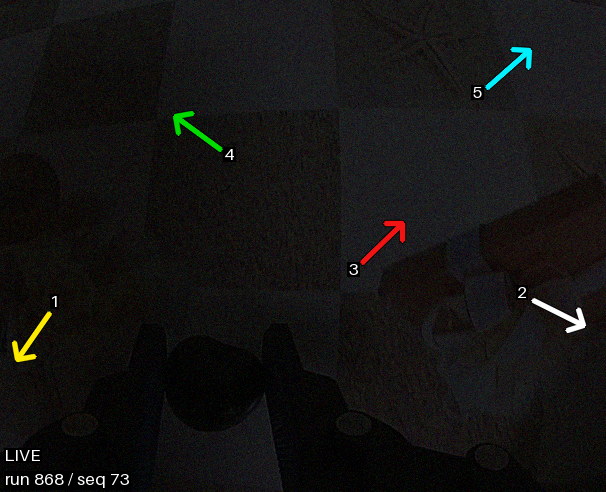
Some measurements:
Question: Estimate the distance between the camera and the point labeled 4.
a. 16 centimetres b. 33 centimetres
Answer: a.

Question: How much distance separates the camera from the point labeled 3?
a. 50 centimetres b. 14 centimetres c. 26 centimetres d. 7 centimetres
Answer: b.

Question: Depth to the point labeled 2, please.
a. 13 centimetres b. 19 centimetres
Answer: a.

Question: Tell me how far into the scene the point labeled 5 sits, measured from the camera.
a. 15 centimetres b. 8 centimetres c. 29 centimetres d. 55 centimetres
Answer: a.

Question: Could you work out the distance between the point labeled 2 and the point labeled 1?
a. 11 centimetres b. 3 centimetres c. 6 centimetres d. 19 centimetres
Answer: d.

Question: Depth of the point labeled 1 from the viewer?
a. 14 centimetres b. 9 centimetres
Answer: a.

